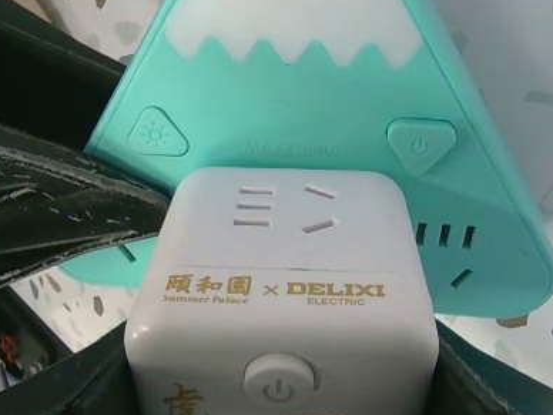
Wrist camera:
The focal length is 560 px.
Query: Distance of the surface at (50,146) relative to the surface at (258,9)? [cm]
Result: Approx. 6.3cm
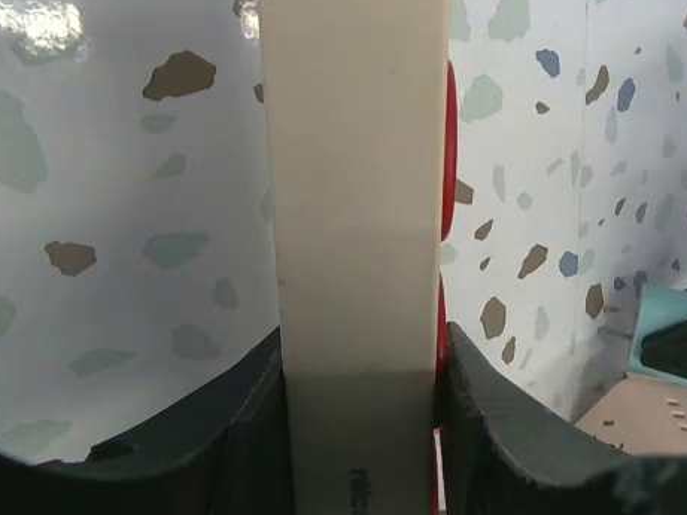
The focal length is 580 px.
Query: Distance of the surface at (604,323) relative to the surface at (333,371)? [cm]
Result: Approx. 22.2cm
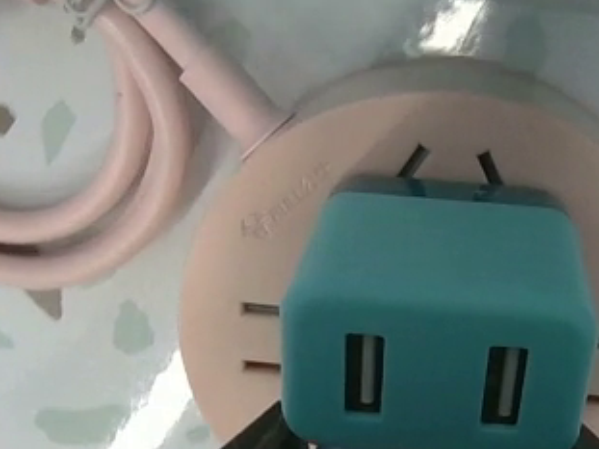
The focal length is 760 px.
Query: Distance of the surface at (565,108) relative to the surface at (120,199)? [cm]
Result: Approx. 9.9cm
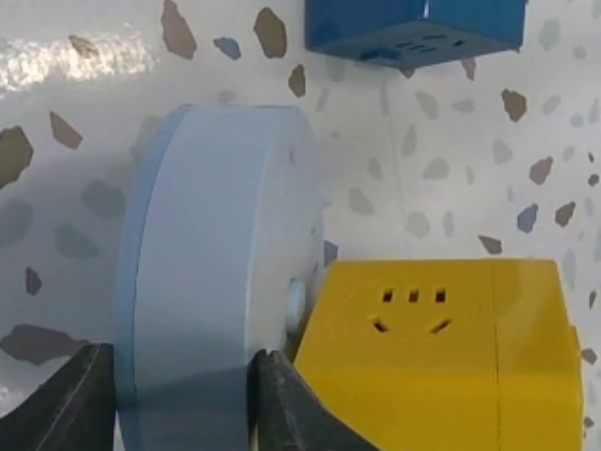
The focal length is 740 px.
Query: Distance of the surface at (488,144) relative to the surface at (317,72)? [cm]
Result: Approx. 10.8cm
